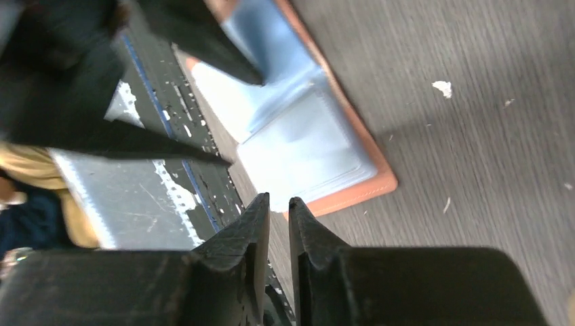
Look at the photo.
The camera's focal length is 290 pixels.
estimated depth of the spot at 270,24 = 175 millimetres
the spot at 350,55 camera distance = 163 millimetres
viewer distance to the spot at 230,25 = 192 millimetres
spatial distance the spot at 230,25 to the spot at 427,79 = 126 millimetres
